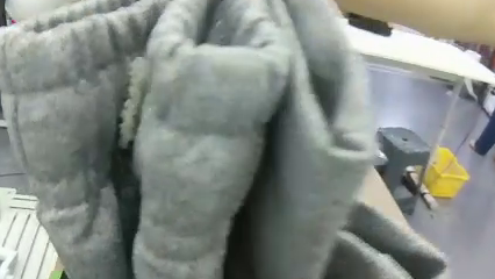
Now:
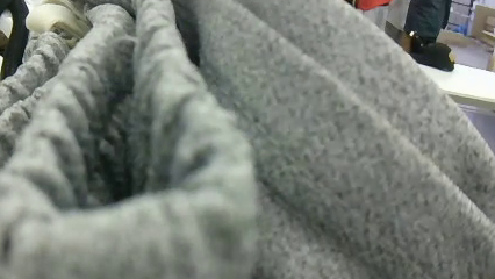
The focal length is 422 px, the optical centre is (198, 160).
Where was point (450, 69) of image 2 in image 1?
[387, 34]
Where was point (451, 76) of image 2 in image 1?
[387, 40]
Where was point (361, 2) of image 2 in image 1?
out of view
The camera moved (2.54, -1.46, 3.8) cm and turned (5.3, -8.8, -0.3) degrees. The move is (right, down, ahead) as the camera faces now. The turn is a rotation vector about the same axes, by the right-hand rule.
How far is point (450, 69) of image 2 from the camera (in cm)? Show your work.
Match in image 1: (387, 34)
Lens distortion: too large to triangulate
Estimated depth ≈ 182.0 cm
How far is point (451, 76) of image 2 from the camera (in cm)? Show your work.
Match in image 1: (387, 40)
Lens distortion: too large to triangulate
Estimated depth ≈ 174.7 cm
